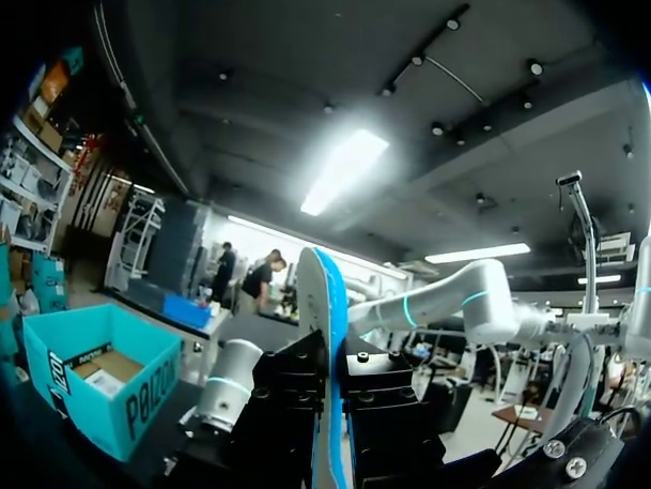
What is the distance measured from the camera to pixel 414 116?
5.757 feet

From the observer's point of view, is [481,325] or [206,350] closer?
[481,325]

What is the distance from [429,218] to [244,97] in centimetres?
313.8

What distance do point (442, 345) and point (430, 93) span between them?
2.333 m

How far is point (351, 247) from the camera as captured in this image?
471.2cm

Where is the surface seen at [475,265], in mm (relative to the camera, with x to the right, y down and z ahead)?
(320, 43, 407)

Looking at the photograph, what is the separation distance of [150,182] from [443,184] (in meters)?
5.118

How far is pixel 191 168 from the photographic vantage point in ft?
11.145

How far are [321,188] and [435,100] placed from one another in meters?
1.543

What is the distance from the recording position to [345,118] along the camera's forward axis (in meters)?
2.044

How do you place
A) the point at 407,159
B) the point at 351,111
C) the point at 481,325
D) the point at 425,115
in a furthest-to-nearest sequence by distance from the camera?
the point at 407,159 > the point at 351,111 > the point at 425,115 > the point at 481,325

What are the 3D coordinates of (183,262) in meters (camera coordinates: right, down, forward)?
(-1.108, 0.131, 1.506)

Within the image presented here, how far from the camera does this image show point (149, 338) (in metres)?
0.470

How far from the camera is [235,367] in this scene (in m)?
0.342

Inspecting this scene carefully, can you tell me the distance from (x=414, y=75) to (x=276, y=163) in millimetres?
2285

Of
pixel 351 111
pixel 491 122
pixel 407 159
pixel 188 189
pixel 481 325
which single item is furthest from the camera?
pixel 188 189

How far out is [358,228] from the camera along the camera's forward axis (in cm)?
451.6

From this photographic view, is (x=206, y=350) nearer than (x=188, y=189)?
Yes

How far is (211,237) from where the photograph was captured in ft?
14.565

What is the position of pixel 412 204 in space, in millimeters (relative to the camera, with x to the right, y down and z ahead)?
(1295, -602, 3189)

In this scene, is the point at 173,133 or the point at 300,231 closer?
the point at 173,133

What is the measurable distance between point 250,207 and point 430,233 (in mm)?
3570

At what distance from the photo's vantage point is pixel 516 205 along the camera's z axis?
2222 millimetres
